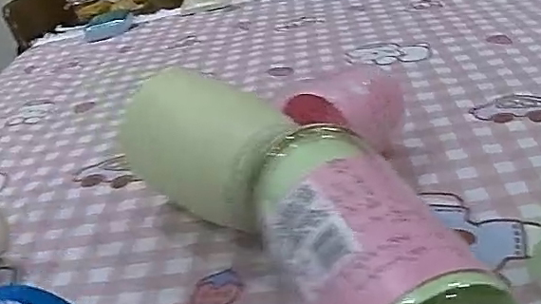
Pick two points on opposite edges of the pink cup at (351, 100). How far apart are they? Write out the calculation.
Actual size ≈ 6.4 cm
Edge pixels: (304, 84), (402, 118)
Size in pixels = √((402 − 304)² + (118 − 84)²) = 104 px
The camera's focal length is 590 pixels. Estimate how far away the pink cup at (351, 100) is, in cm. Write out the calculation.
Depth = focal length × actual size / size in pixels = 590 × 6.4 / 104 = 36.3 cm
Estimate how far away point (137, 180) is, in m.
0.394
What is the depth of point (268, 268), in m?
0.295
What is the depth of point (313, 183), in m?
0.234
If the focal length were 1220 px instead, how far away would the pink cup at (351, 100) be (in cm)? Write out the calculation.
Depth = focal length × actual size / size in pixels = 1220 × 6.4 / 104 = 75.1 cm
